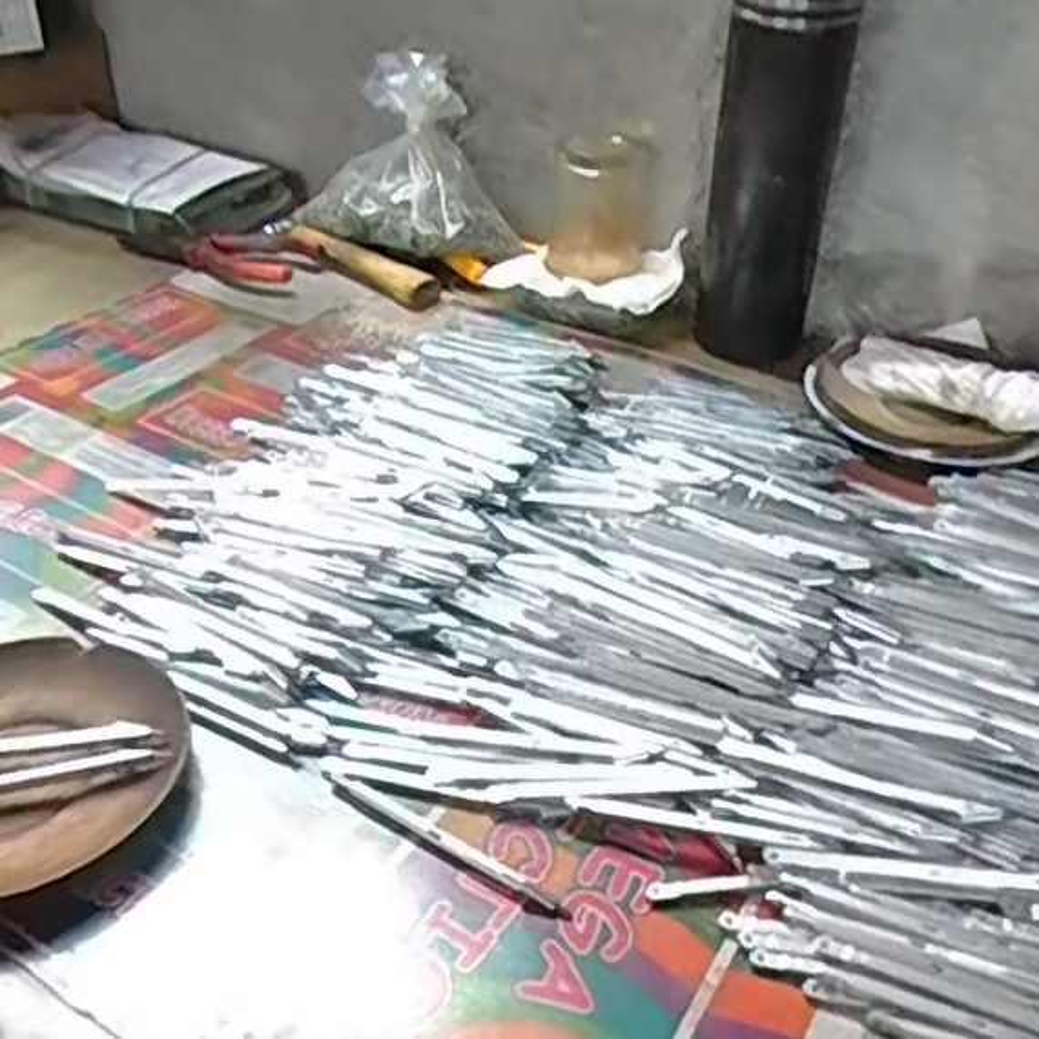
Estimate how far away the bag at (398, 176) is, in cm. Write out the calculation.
Opposite edges: (294, 217), (504, 217)
Physical span: about 13.9 cm
Apparent span = 504 - 294 = 210 px
Focal length: about 1090 px
Depth = focal length * physical span / apparent span = 1090 * 13.9 / 210 = 72.1 cm
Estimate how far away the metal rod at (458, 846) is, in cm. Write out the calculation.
Opposite edges: (325, 772), (566, 912)
Physical span: about 9.2 cm
Apparent span = sqrt((566 - 325)^2 + (912 - 772)^2) = 279 px
Depth = focal length * physical span / apparent span = 1090 * 9.2 / 279 = 35.9 cm
